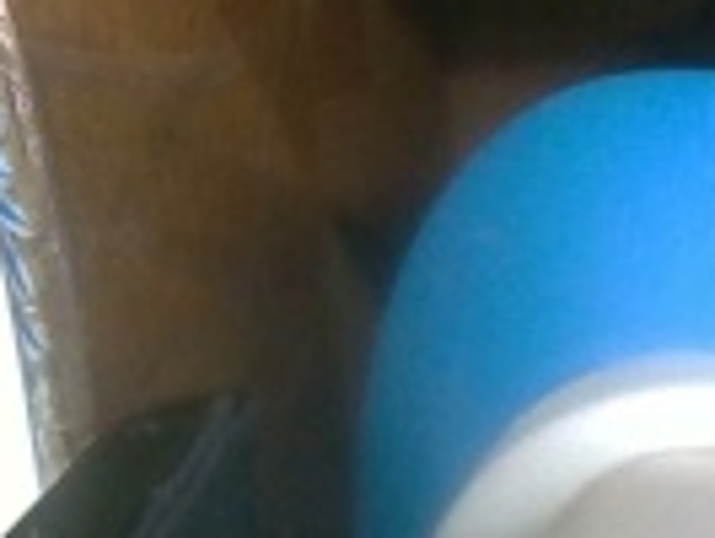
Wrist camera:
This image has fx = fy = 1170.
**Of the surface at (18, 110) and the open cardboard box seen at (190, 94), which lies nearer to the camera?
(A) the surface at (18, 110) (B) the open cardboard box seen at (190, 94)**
(A)

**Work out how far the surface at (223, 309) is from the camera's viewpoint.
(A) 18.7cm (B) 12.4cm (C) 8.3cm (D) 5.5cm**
(B)

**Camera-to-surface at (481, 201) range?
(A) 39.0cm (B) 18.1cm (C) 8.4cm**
(C)

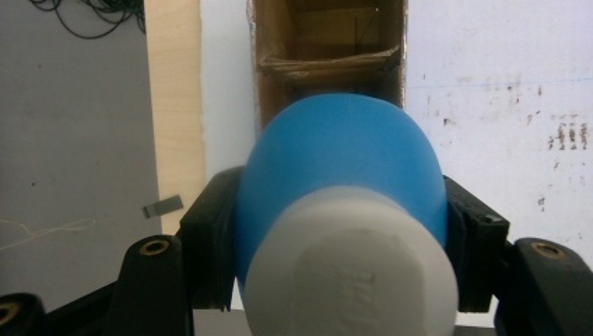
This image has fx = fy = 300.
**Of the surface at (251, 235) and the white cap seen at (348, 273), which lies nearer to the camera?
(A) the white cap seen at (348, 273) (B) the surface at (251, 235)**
(A)

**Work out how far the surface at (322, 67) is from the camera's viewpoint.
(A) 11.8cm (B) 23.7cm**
(B)

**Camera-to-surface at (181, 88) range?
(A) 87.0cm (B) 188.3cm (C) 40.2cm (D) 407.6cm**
(C)

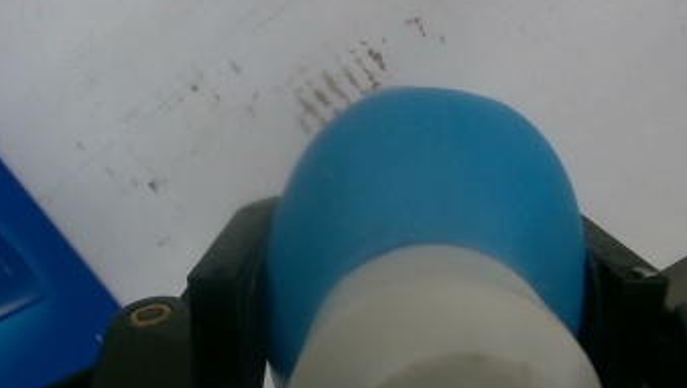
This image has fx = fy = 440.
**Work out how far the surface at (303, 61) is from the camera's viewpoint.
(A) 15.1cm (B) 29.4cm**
(B)

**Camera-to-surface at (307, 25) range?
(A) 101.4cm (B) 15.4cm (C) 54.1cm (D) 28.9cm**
(D)

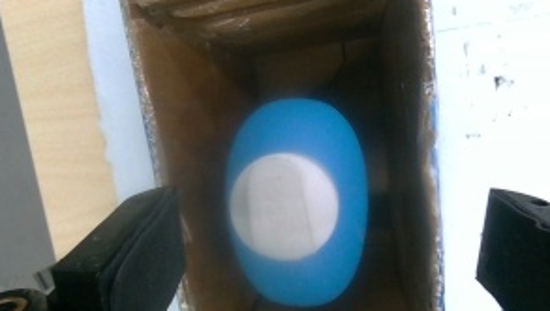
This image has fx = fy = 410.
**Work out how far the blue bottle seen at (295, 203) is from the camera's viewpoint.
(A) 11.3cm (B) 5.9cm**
(A)

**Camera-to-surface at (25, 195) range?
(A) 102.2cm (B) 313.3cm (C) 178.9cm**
(A)

